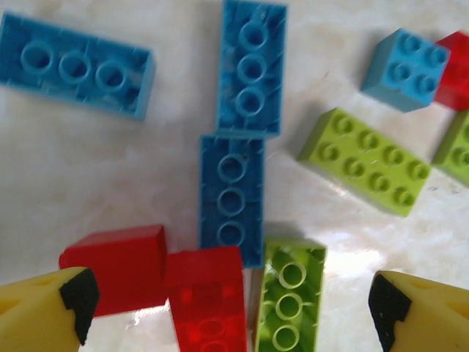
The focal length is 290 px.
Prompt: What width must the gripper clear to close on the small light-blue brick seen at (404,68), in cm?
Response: 3.8 cm

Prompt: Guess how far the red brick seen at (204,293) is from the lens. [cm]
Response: 11.4 cm

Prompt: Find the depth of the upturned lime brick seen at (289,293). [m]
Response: 0.143 m

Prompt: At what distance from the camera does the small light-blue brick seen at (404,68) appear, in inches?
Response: 5.9 in

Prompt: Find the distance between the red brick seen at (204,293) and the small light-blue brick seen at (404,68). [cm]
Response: 15.0 cm

